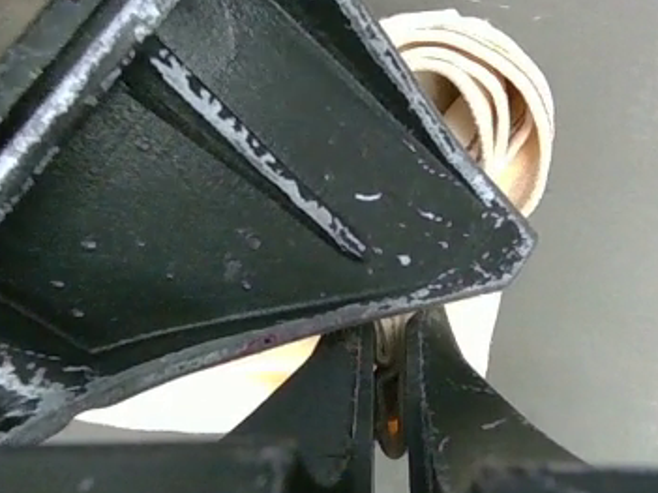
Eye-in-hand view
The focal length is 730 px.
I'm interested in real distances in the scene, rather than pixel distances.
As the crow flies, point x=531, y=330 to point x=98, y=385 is 10 cm.
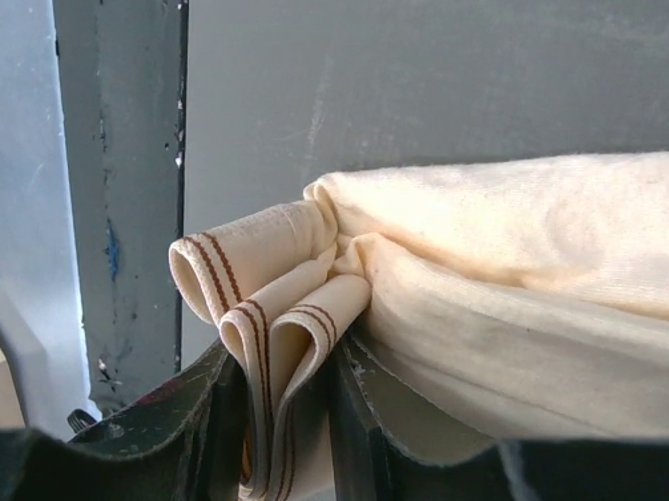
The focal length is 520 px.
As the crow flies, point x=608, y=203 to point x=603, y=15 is 3 cm.
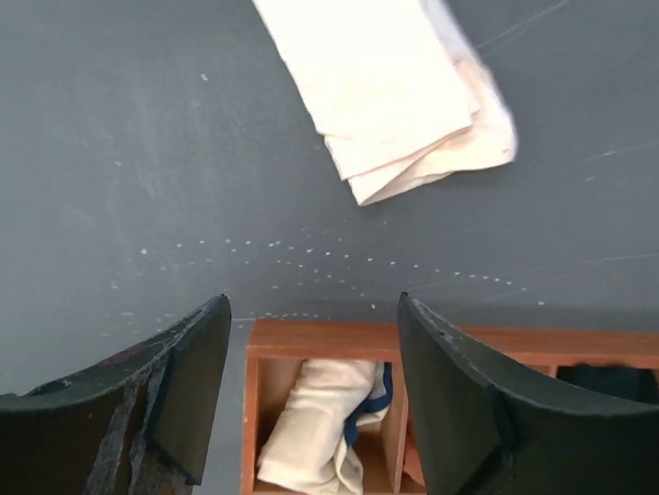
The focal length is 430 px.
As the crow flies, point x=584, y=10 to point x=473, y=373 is 28 cm.
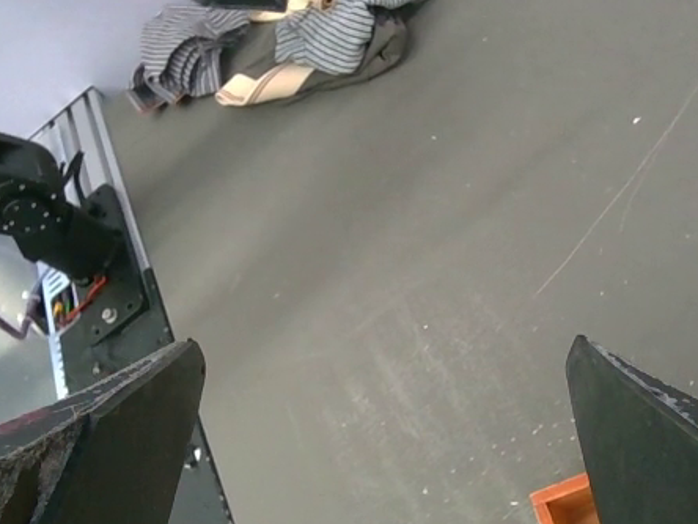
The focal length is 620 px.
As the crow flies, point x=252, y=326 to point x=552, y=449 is 26 cm.
